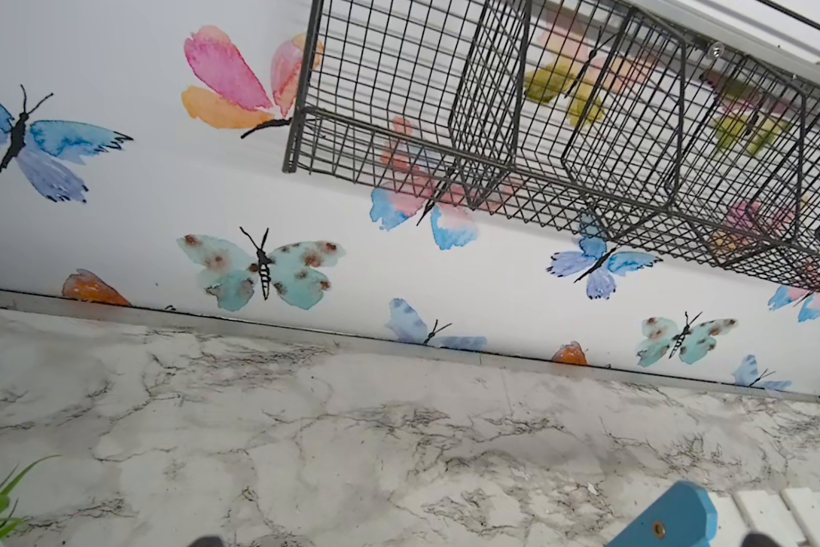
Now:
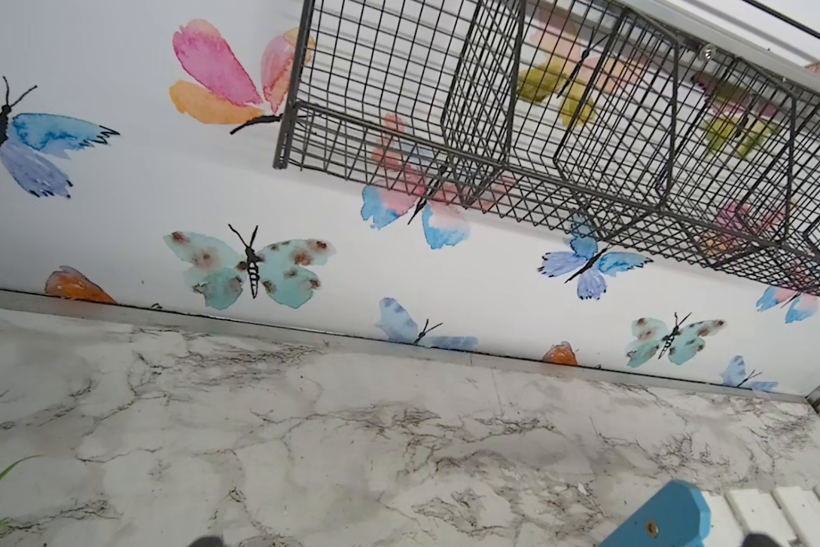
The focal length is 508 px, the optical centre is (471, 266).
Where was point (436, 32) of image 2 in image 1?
[443, 35]
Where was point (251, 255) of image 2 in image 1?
[263, 257]
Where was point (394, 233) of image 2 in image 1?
[403, 234]
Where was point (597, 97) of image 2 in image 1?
[604, 97]
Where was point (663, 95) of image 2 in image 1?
[670, 94]
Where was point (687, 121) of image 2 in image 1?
[696, 120]
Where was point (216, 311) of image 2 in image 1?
[228, 313]
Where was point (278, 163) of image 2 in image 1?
[288, 167]
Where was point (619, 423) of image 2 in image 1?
[629, 423]
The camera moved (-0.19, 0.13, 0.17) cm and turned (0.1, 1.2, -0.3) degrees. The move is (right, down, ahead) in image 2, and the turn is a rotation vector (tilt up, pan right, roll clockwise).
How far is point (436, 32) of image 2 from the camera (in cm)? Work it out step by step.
Match in image 1: (443, 35)
Lens distortion: small, but non-square pixels can throw off triangulation
Estimated depth ≈ 38.0 cm
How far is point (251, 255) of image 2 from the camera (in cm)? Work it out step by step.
Match in image 1: (263, 257)
Lens distortion: small
Corrected for the turn = (263, 257) rotated by (-0.1, -1.2, 0.3) degrees = (251, 257)
Shift in y = 257 - 255 = 2 px, too small to triangulate
Estimated depth ≈ 49.5 cm
